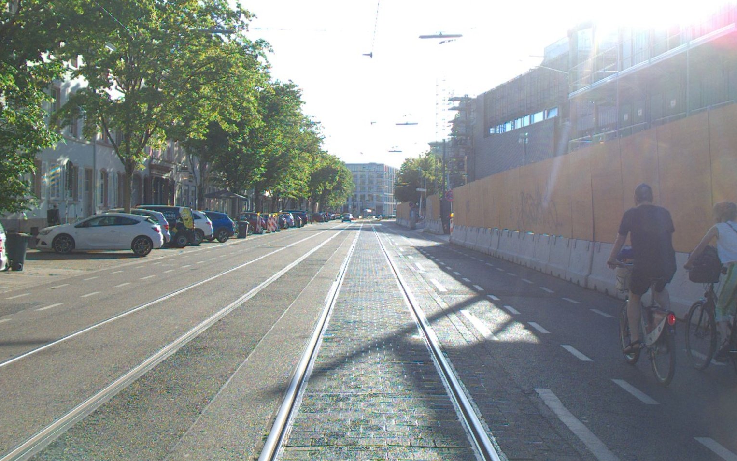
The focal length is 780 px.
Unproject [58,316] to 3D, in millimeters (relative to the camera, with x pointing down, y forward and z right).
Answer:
(1244, 11897, -4731)

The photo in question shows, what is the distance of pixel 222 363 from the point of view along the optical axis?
26.2ft

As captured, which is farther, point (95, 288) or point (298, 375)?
point (95, 288)

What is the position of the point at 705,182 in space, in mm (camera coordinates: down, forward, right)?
(-677, 11584, 4994)

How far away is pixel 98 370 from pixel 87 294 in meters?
7.97

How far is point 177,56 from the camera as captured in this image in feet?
101

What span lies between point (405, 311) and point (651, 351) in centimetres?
501

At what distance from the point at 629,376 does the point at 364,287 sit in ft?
29.2

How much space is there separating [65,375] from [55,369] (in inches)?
17.5

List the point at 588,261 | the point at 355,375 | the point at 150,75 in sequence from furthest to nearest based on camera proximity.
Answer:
the point at 150,75
the point at 588,261
the point at 355,375

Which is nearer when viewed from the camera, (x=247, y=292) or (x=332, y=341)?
(x=332, y=341)

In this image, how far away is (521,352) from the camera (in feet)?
29.6

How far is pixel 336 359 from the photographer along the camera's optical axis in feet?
27.5

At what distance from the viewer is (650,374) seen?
787 centimetres

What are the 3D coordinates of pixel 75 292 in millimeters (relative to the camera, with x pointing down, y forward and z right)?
(1183, 15653, -5882)

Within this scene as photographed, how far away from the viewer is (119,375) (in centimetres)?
741

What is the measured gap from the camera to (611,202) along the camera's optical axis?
1625 centimetres

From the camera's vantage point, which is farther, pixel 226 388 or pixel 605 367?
pixel 605 367

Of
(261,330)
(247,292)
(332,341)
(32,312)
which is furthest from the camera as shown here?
(247,292)

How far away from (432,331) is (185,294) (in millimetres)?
6129

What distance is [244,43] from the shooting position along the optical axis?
32.9m

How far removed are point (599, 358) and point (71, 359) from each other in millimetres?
5674

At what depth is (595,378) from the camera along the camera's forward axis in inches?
298
